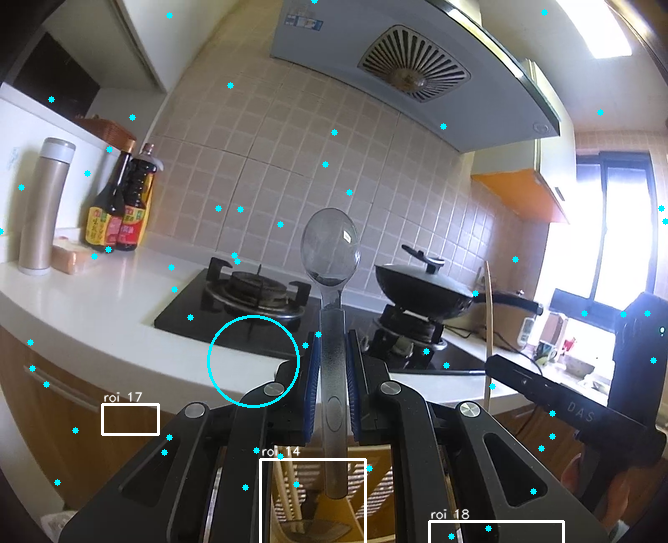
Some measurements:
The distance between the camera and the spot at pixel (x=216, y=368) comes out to 9.5 inches.
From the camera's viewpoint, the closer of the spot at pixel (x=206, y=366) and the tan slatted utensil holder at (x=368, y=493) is the tan slatted utensil holder at (x=368, y=493).
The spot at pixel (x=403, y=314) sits 26.5 inches from the camera.
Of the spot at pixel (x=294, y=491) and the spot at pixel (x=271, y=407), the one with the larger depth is the spot at pixel (x=294, y=491).
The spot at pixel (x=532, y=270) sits 42.8 inches from the camera.
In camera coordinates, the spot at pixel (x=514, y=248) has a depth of 46.8 inches.
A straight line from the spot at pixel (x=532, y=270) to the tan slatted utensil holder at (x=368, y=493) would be 55.8 inches long.
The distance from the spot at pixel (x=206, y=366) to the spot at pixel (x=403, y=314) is 21.4 inches.
